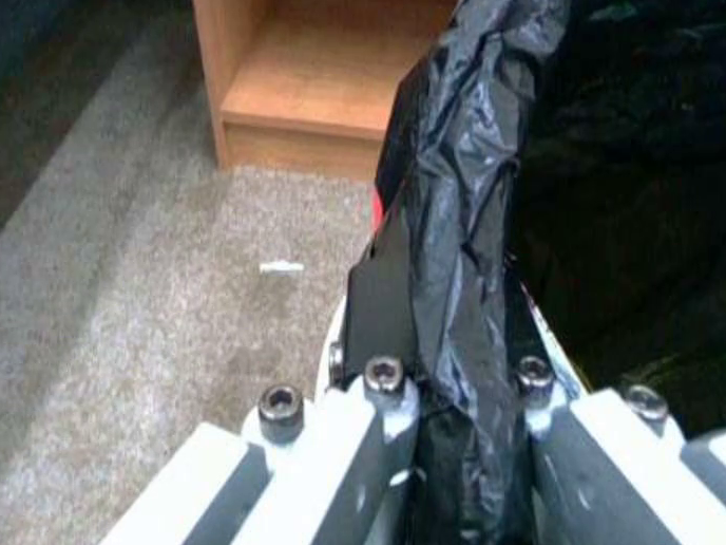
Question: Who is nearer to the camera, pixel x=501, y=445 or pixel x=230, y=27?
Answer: Pixel x=501, y=445

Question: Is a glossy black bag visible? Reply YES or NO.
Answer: YES

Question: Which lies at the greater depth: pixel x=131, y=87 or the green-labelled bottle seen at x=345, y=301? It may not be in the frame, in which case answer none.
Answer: none

